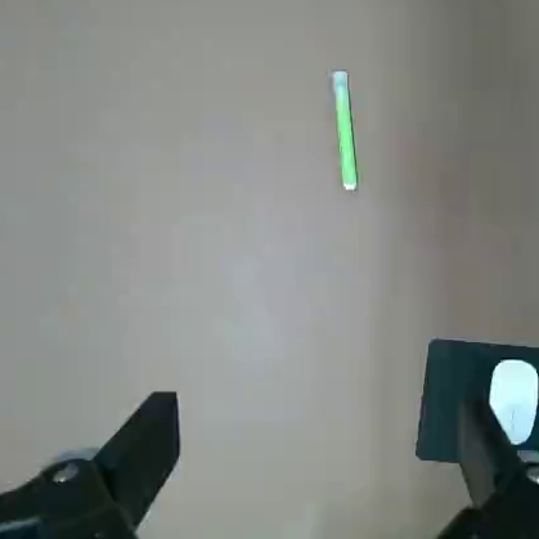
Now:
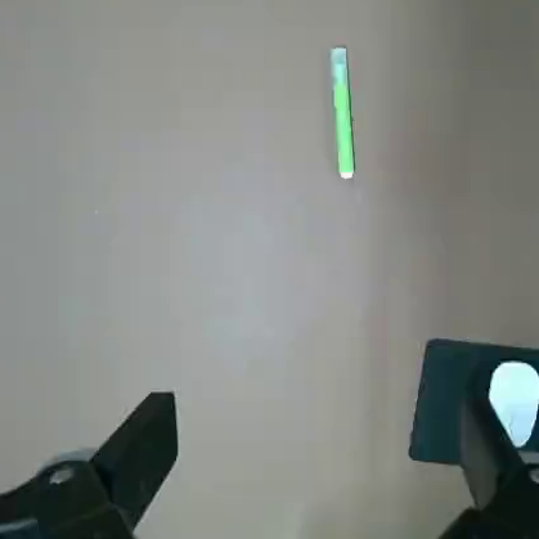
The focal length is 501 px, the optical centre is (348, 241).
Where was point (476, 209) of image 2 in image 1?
[471, 215]
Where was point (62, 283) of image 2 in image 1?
[85, 294]
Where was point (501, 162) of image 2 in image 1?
[492, 171]
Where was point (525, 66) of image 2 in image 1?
[510, 83]
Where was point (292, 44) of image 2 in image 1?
[298, 69]
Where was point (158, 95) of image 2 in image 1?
[176, 118]
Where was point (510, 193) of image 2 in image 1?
[501, 200]
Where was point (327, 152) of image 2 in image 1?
[331, 166]
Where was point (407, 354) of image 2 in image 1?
[411, 355]
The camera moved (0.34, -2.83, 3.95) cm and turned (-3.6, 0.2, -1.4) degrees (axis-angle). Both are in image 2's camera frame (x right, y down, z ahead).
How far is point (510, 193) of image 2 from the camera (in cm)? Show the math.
Match in image 1: (501, 200)
Lens distortion: small
Without the rotation = (501, 200) rotated by (3.6, -0.2, 1.4) degrees = (501, 172)
Shift in y = 172 - 193 = -21 px
Pixels from centre = 172 - 241 = -69 px
Depth = (focal length · move down - pixels from centre · move ahead) / shift = (501 · (-2.83) - (-69) · 3.95) / (-21) = (-1417.83 - (-272.55)) / (-21) = -1145.28 / (-21) = 54.5 cm
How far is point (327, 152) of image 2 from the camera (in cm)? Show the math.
Match in image 1: (331, 166)
Lens distortion: small
Without the rotation = (331, 166) rotated by (3.6, -0.2, 1.4) degrees = (331, 133)
Shift in y = 133 - 152 = -19 px
Pixels from centre = 133 - 241 = -108 px
Depth = (focal length · move down - pixels from centre · move ahead) / shift = (501 · (-2.83) - (-108) · 3.95) / (-19) = (-1417.83 - (-426.6)) / (-19) = -991.23 / (-19) = 52.2 cm
